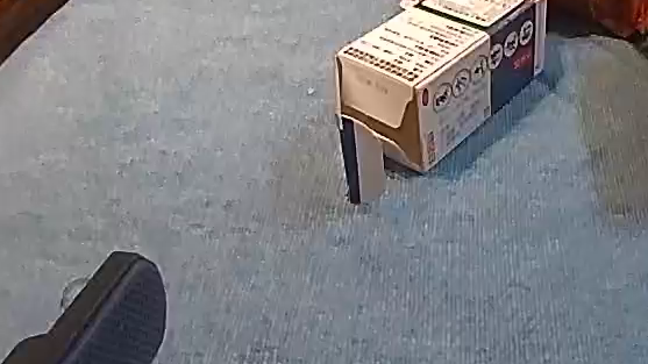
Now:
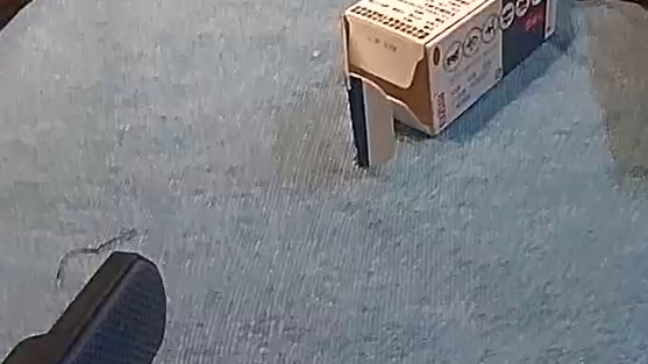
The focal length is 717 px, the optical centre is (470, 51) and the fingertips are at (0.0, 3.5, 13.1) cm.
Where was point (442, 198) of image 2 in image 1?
[432, 234]
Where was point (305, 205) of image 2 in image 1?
[299, 240]
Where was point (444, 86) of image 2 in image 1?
[433, 126]
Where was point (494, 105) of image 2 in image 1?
[483, 143]
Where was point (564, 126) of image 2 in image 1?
[551, 164]
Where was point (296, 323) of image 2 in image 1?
[289, 354]
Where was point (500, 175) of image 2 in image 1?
[487, 212]
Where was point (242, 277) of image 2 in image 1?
[239, 308]
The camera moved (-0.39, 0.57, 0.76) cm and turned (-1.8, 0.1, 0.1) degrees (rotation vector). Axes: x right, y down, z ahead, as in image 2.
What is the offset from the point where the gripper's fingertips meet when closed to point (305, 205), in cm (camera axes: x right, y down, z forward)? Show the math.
Same point in image 1: (299, 240)
Lens distortion: too large to triangulate
Depth ~ 19.8 cm
Right of the camera ~ -4.7 cm
Down from the camera ~ 4.4 cm
Offset = (right, down, depth) - fingertips = (-4.7, 4.4, 19.8) - (0.0, 3.5, 13.1) = (-4.7, 0.9, 6.7) cm
Between the fingers? no
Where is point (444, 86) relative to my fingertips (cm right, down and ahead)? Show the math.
Same point in image 1: (433, 126)
Lens distortion: small
Without the rotation = (433, 126) rotated by (1.8, -0.1, -0.1) degrees = (432, 103)
Parallax in y = 103 - 86 = 17 px
Pixels from centre = 103 - 51 = 52 px
Depth = (focal length * move down - pixels from centre * move ahead) / parallax = (717 * 0.57 - 52 * 0.76) / 17 = (408.69 - 39.52) / 17 = 369.17 / 17 = 21.7 cm
Right of the camera = (x - centre x) * depth / focal length = (444 - 470) * 21.7 / 717 = -0.8 cm
Down from the camera = (y - centre y) * depth / focal length = (86 - 51) * 21.7 / 717 = 1.1 cm
Offset = (right, down, depth) - fingertips = (-0.8, 1.1, 21.7) - (0.0, 3.5, 13.1) = (-0.8, -2.4, 8.6) cm
Between the fingers? no
